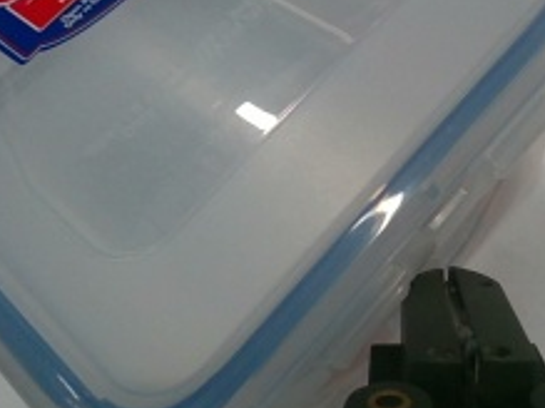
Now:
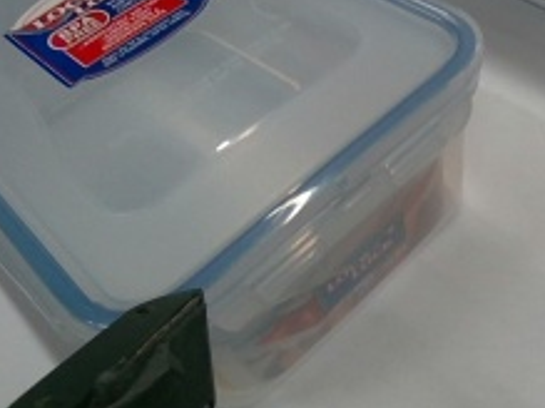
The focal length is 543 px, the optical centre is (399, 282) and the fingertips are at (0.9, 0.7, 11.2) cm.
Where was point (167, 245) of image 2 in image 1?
[195, 295]
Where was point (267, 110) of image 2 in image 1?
[309, 79]
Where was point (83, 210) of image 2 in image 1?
[70, 247]
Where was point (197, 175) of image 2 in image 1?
[222, 185]
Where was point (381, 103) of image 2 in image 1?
[469, 59]
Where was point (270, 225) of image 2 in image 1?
[344, 257]
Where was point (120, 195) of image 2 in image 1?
[118, 221]
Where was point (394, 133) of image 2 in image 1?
[492, 104]
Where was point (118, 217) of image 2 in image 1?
[119, 256]
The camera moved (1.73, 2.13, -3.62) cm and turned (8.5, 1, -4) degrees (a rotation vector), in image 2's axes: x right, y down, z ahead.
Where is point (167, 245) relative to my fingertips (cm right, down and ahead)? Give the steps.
Same point in image 1: (195, 295)
Lens distortion: small
Without the rotation = (195, 295) rotated by (-8.5, -1, 4) degrees = (178, 362)
Shift in y = 362 - 245 = 117 px
Pixels from centre = 362 - 282 = 80 px
Depth = (focal length * move down - pixels from centre * move ahead) / shift = (543 * 2.13 - 80 * (-3.62)) / 117 = (1156.59 - (-289.6)) / 117 = 1446.19 / 117 = 12.4 cm
Right of the camera = (x - centre x) * depth / focal length = (167 - 399) * 12.4 / 543 = -5.3 cm
Down from the camera = (y - centre y) * depth / focal length = (245 - 282) * 12.4 / 543 = -0.8 cm
From the fingertips = (right, down, depth) - fingertips = (-5.3, -0.8, 12.4) - (0.9, 0.7, 11.2) = (-6.2, -1.5, 1.2) cm
Would the fingertips close on that exact spot? no
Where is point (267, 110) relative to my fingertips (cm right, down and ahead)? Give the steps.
Same point in image 1: (309, 79)
Lens distortion: small
Without the rotation = (309, 79) rotated by (-8.5, -1, 4) degrees = (314, 160)
Shift in y = 160 - 110 = 50 px
Pixels from centre = 160 - 282 = -122 px
Depth = (focal length * move down - pixels from centre * move ahead) / shift = (543 * 2.13 - (-122) * (-3.62)) / 50 = (1156.59 - 441.64) / 50 = 714.95 / 50 = 14.3 cm
Right of the camera = (x - centre x) * depth / focal length = (267 - 399) * 14.3 / 543 = -3.5 cm
Down from the camera = (y - centre y) * depth / focal length = (110 - 282) * 14.3 / 543 = -4.5 cm
From the fingertips = (right, down, depth) - fingertips = (-3.5, -4.5, 14.3) - (0.9, 0.7, 11.2) = (-4.4, -5.2, 3.1) cm
Would the fingertips close on that exact spot? no
